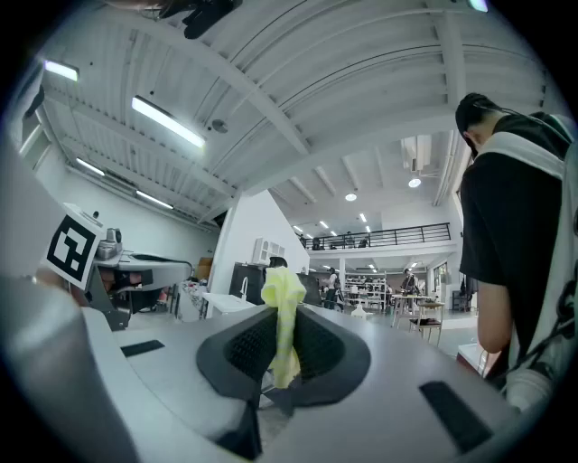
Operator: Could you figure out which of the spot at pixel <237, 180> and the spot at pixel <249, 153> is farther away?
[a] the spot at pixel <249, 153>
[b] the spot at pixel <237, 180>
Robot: b
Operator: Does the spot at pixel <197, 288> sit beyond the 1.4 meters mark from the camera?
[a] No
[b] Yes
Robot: b
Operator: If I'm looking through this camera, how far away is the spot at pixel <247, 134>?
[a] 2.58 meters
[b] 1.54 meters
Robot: b
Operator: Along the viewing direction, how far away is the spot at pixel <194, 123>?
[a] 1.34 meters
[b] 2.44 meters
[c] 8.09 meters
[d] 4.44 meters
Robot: a
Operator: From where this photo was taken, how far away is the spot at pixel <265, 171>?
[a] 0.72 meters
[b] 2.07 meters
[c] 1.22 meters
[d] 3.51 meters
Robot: b
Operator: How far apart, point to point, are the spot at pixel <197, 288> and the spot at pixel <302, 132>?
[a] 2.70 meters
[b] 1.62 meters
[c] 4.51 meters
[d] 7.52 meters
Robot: a
